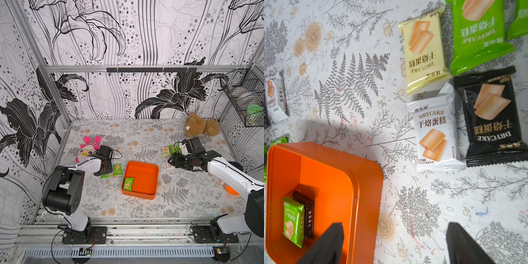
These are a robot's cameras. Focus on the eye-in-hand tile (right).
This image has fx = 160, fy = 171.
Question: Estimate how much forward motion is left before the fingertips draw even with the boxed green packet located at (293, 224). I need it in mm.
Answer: Roughly 120 millimetres ahead of the tips.

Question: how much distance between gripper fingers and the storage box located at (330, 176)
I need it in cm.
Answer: The fingertips are 21 centimetres from the storage box located at (330, 176).

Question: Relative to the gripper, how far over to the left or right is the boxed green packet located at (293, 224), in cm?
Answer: 18 centimetres left, approximately.

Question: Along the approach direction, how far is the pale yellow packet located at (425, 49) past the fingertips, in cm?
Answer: Approx. 14 centimetres.

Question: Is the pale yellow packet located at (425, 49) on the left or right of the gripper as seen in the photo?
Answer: Confirmed: right.

